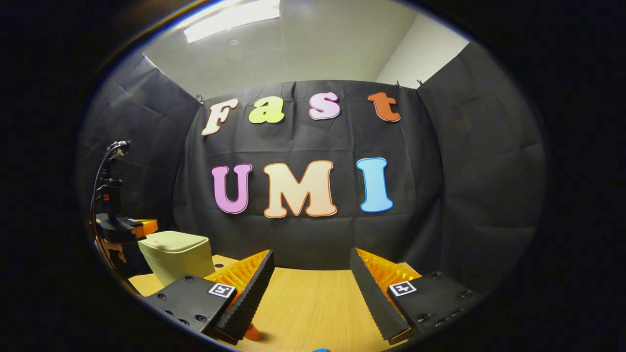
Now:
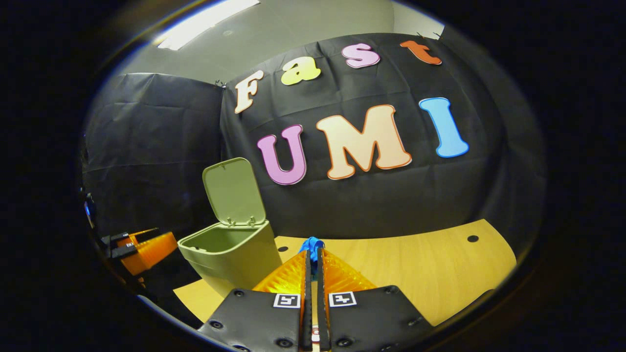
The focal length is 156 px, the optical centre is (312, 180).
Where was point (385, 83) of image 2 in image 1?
[333, 139]
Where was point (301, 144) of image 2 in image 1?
[248, 182]
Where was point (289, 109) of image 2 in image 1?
[246, 147]
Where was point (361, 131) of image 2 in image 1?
[299, 181]
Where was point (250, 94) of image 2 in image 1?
[219, 120]
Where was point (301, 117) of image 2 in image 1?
[254, 157]
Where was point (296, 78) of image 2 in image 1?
[261, 118]
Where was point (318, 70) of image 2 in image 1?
[281, 115]
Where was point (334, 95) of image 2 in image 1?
[286, 143]
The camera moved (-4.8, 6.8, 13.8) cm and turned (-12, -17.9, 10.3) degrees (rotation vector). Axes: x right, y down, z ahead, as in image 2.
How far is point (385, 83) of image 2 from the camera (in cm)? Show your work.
Same point in image 1: (333, 139)
Lens distortion: too large to triangulate
Estimated depth ≈ 53.3 cm
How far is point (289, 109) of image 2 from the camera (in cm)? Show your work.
Same point in image 1: (246, 147)
Lens distortion: too large to triangulate
Estimated depth ≈ 73.3 cm
